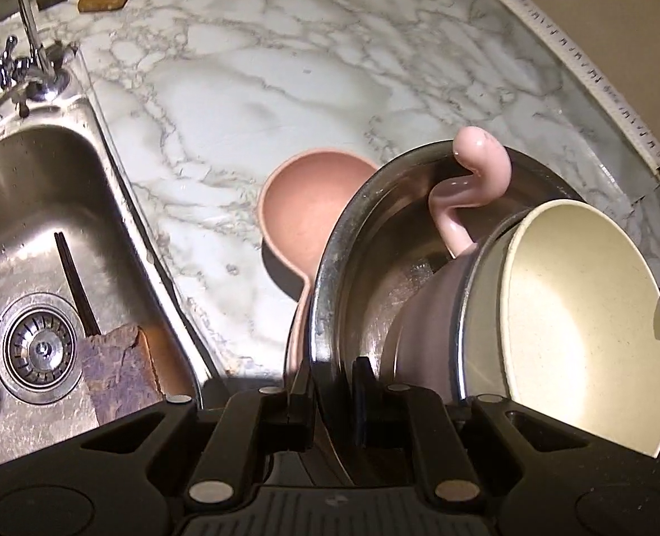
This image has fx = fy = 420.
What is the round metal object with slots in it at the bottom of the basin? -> It is the sink's drain strainer.
From the camera's point of view, which is nearer: the round drain seen at column 40, row 340 or the point at column 232, row 95? -> the point at column 232, row 95
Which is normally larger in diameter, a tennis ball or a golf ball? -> A tennis ball
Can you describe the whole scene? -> A black gripper is held over a marble-patterned counter, where a shiny metal bowl holds a cream-coloured vessel and other kitchenware. A pink, rounded scoop-like item sits beside the bowl. To the left is a metal sink with a tap, and a dark stick and a purplish-brown piece of material lie in it.
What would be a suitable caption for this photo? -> A robot gripper reaches over kitchenware stacked beside a sink.
